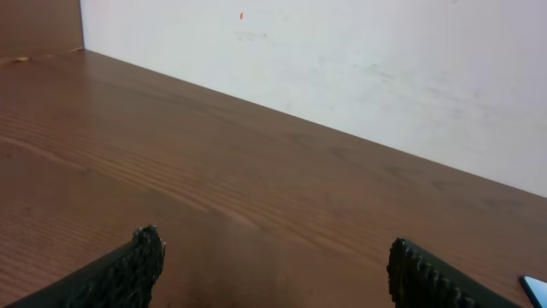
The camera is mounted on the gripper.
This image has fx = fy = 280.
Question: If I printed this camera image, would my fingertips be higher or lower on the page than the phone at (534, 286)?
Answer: In the camera image, the fingertips appear higher than the phone at (534, 286).

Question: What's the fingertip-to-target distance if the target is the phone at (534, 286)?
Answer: Estimated at 17.2 in.

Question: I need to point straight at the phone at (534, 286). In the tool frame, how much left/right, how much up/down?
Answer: Move 12.9 in to the right and 9.1 in down.

